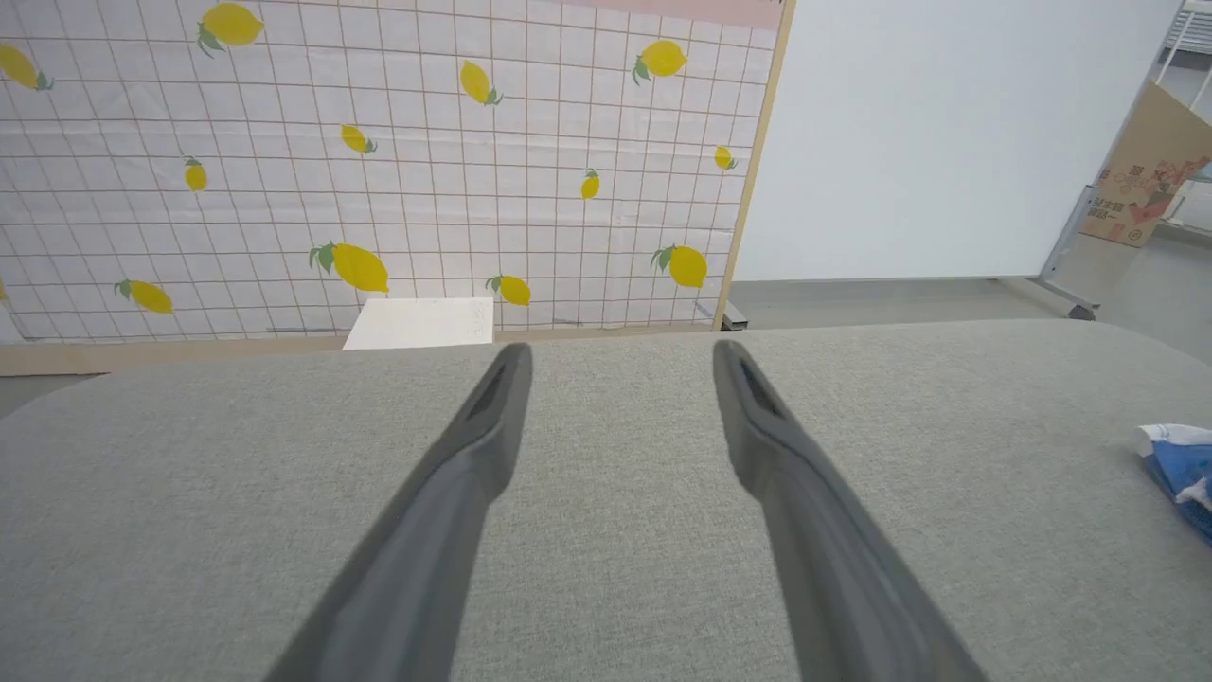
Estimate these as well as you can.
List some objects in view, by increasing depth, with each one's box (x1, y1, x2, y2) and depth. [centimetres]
- lemon print curtain: [0, 0, 781, 343], 66.1 cm
- white board: [343, 297, 493, 350], 77.8 cm
- white board: [734, 0, 1180, 280], 108.6 cm

